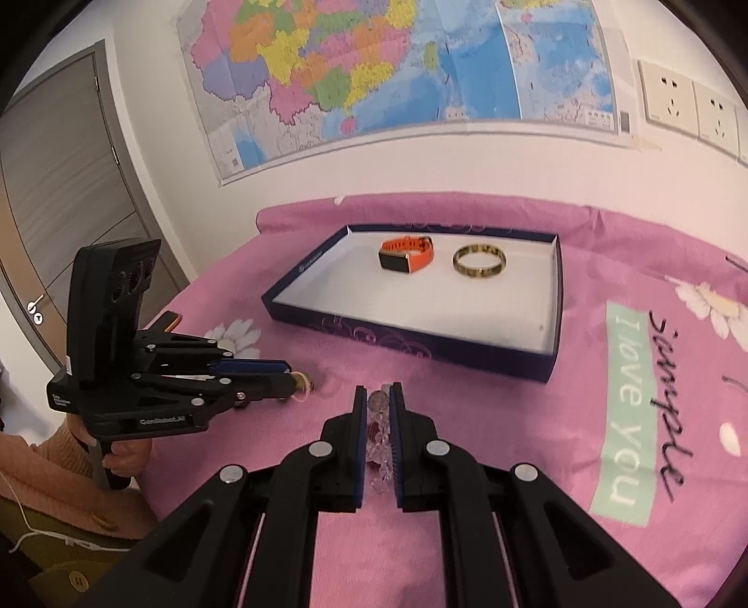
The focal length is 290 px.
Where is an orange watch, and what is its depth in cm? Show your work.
Pixel: (406, 255)
Endpoints: (378, 254), (433, 254)
Size in the image = 433 - 378 = 55 px
Actual size: about 6.3 cm
Distance = focal length * actual size / size in the image = 290 * 6.3 / 55 = 33.2 cm
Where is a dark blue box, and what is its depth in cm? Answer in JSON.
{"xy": [412, 341], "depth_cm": 22.4}
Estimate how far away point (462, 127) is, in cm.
31.8
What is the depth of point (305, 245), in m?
0.484
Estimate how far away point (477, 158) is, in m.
0.340
